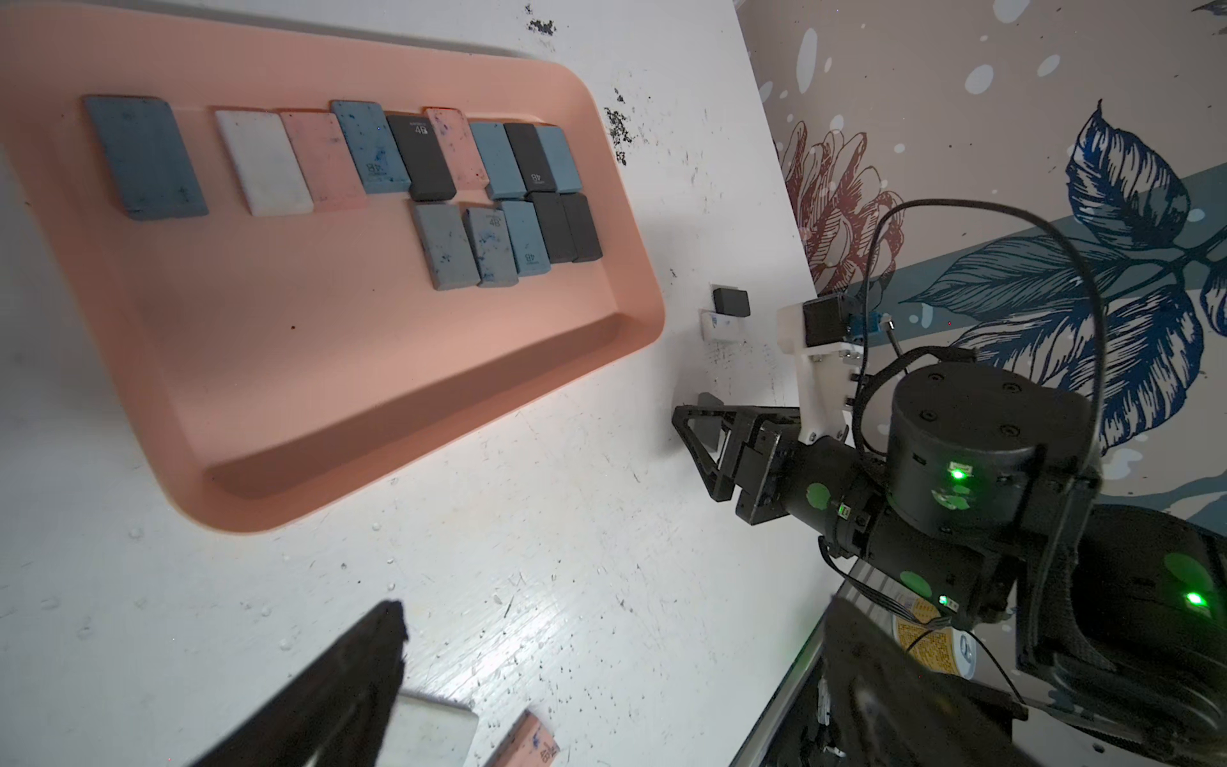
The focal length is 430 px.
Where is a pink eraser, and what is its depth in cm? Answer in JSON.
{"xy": [312, 129], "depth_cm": 21.6}
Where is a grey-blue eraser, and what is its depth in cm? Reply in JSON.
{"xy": [360, 116], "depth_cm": 23.1}
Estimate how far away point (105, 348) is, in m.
0.144
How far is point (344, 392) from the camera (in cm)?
21.5
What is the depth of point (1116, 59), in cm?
37.3
